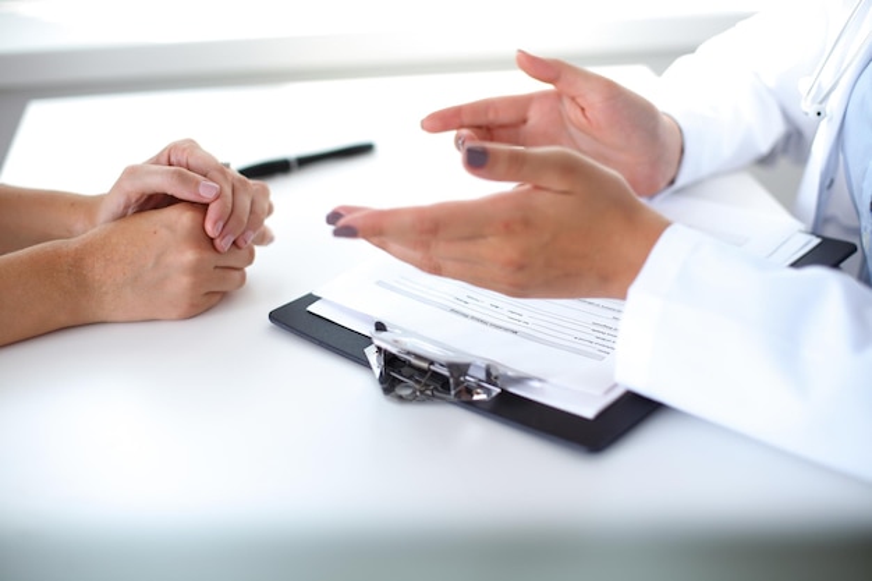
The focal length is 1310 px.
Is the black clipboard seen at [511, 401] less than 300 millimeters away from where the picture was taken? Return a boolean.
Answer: false
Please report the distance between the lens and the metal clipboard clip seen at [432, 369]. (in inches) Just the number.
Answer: 27.8
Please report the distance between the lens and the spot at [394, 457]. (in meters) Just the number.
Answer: 0.662
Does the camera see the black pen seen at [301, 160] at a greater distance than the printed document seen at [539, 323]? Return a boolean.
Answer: true
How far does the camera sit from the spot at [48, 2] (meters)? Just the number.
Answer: 1.371
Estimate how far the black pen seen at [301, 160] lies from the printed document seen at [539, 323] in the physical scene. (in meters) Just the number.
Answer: 0.338
